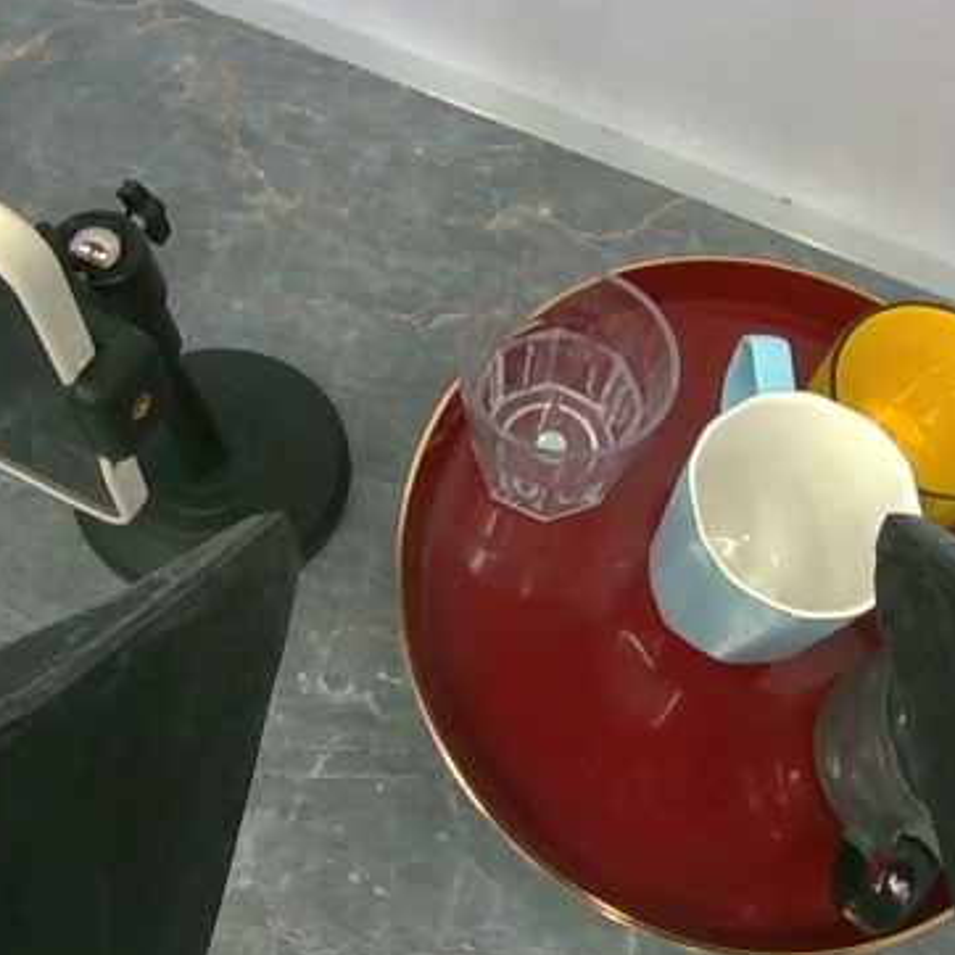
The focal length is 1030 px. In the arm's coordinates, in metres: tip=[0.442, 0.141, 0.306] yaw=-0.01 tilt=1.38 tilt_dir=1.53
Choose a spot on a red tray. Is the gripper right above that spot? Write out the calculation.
Red tray: at (639, 766)
Where the gripper would land: (483, 804)
Offset right in the image ≈ 0.062 m
Offset up in the image ≈ 0.019 m
Image right, in the arm's axes = (cos(yaw), sin(yaw)) = (cos(-0.01), sin(-0.01)) = (1.000, -0.010)
Image up, in the arm's axes = (-sin(yaw), cos(yaw)) = (0.010, 1.000)
Move = offset right · image right + offset up · image up = 0.062 · (1.000, -0.010) + 0.019 · (0.010, 1.000) = (0.062, 0.018) m
Target = tip + move = (0.442, 0.141) + (0.062, 0.018) = (0.504, 0.159) m
Length of the move = √(0.062² + 0.018²) = 0.065 m
Lined up (within 0.02 m)? 0.065 ≥ 0.02, so no
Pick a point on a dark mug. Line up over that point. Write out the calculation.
Dark mug: at (885, 871)
Where the gripper would land: (483, 804)
Offset right in the image ≈ 0.128 m
Offset up in the image ≈ -0.027 m
Image right, in the arm's axes = (cos(yaw), sin(yaw)) = (cos(-0.01), sin(-0.01)) = (1.000, -0.010)
Image up, in the arm's axes = (-sin(yaw), cos(yaw)) = (0.010, 1.000)
Move = offset right · image right + offset up · image up = 0.128 · (1.000, -0.010) + (-0.027) · (0.010, 1.000) = (0.128, -0.028) m
Target = tip + move = (0.442, 0.141) + (0.128, -0.028) = (0.570, 0.113) m
Length of the move = √(0.128² + (-0.028)²) = 0.131 m
Already lined up (within 0.02 m)? 0.131 ≥ 0.02, so no
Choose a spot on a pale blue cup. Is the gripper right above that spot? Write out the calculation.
Pale blue cup: at (792, 478)
Where the gripper would land: (483, 804)
Offset right in the image ≈ 0.110 m
Offset up in the image ≈ 0.112 m
Image right, in the arm's axes = (cos(yaw), sin(yaw)) = (cos(-0.01), sin(-0.01)) = (1.000, -0.010)
Image up, in the arm's axes = (-sin(yaw), cos(yaw)) = (0.010, 1.000)
Move = offset right · image right + offset up · image up = 0.110 · (1.000, -0.010) + 0.112 · (0.010, 1.000) = (0.111, 0.111) m
Target = tip + move = (0.442, 0.141) + (0.111, 0.111) = (0.553, 0.252) m
Length of the move = √(0.111² + 0.111²) = 0.157 m
Lined up (within 0.02 m)? 0.157 ≥ 0.02, so no
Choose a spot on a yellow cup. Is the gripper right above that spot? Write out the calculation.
Yellow cup: at (932, 373)
Where the gripper would land: (483, 804)
Offset right in the image ≈ 0.181 m
Offset up in the image ≈ 0.170 m
Image right, in the arm's axes = (cos(yaw), sin(yaw)) = (cos(-0.01), sin(-0.01)) = (1.000, -0.010)
Image up, in the arm's axes = (-sin(yaw), cos(yaw)) = (0.010, 1.000)
Move = offset right · image right + offset up · image up = 0.181 · (1.000, -0.010) + 0.170 · (0.010, 1.000) = (0.183, 0.168) m
Target = tip + move = (0.442, 0.141) + (0.183, 0.168) = (0.625, 0.309) m
Length of the move = √(0.183² + 0.168²) = 0.248 m
Lined up (within 0.02 m)? 0.248 ≥ 0.02, so no
